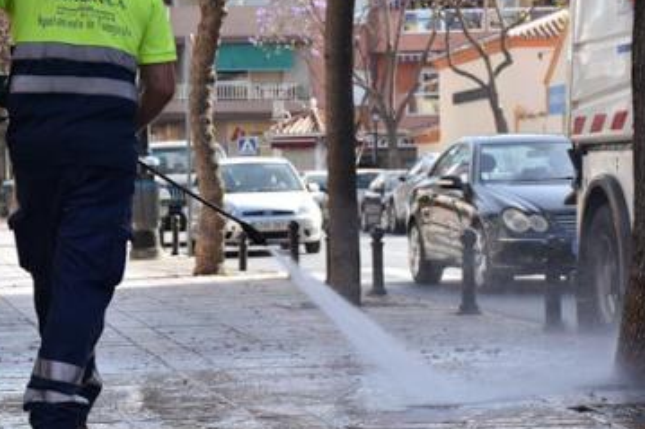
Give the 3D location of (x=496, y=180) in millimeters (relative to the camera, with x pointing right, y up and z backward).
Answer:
(1740, 341, -22004)

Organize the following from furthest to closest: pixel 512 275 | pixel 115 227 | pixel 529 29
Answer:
1. pixel 529 29
2. pixel 512 275
3. pixel 115 227

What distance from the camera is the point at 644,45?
10.2m

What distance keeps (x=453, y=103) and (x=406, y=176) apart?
94.6ft

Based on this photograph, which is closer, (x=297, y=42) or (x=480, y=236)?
(x=480, y=236)

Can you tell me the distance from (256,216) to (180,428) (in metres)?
22.3

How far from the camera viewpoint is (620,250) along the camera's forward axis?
1441 centimetres

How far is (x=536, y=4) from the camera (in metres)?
75.0

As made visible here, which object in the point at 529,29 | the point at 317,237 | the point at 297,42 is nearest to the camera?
the point at 317,237

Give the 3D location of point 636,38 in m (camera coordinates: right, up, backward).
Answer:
(1.47, 0.83, -10.32)

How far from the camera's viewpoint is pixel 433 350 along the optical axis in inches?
513

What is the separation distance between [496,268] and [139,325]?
6580 mm

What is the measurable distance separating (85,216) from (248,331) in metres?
6.79

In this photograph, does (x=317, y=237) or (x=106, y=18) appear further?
(x=317, y=237)

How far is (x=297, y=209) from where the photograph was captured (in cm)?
3155

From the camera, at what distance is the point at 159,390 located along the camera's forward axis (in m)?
10.2

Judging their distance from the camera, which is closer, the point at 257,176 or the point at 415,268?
the point at 415,268

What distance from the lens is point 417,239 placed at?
2389 cm

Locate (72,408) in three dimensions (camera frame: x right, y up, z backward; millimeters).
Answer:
(-868, -675, -7685)

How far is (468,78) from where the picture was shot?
6442 centimetres

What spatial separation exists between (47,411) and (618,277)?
301 inches

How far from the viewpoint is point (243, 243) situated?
24.3 meters

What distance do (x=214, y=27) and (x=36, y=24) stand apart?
15.5 m
